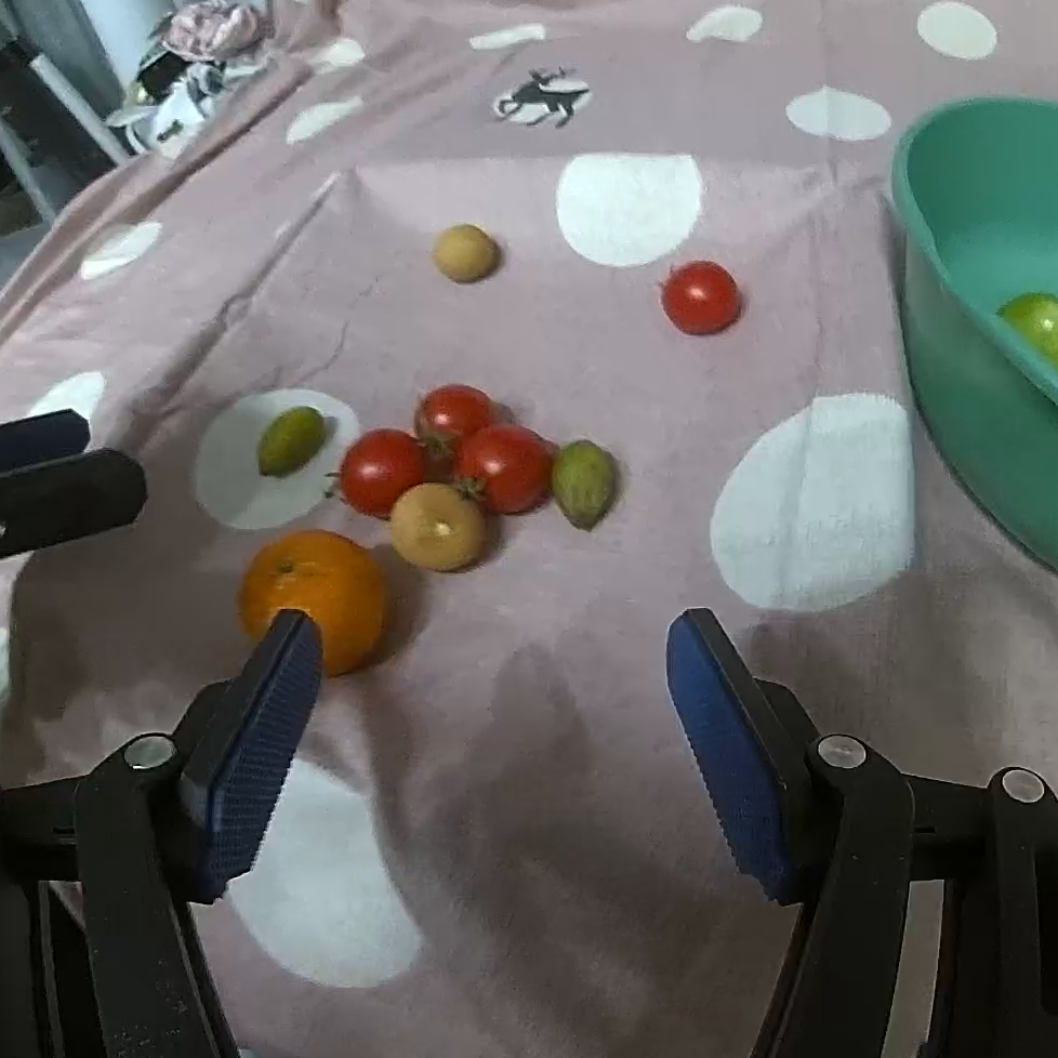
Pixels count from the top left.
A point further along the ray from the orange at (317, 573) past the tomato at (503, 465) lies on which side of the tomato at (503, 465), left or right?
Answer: Right.
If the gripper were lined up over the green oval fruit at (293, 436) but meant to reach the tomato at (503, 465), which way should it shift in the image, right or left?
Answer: Right.
